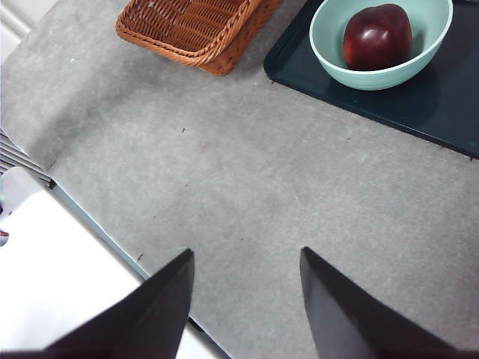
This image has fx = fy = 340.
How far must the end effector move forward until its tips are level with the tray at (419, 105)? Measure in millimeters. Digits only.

214

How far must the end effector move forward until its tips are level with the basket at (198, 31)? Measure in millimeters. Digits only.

408

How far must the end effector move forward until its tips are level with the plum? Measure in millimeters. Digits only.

213

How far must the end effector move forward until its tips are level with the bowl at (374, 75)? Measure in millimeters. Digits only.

191

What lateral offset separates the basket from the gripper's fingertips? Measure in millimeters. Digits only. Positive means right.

-65

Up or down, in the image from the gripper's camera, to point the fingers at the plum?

up

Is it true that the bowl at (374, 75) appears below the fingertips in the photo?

no

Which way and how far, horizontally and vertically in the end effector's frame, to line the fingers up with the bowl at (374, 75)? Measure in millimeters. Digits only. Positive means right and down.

+107, -50

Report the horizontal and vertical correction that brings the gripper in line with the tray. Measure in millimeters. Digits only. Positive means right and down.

+161, -22

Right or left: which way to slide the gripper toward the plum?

right

